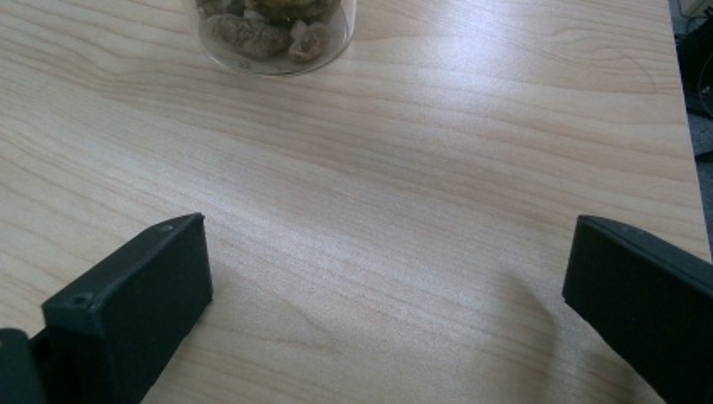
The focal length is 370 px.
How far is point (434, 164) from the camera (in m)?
0.121
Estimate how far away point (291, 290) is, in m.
0.098
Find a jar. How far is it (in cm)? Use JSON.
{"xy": [266, 37], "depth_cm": 12.3}
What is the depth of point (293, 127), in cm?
12.4
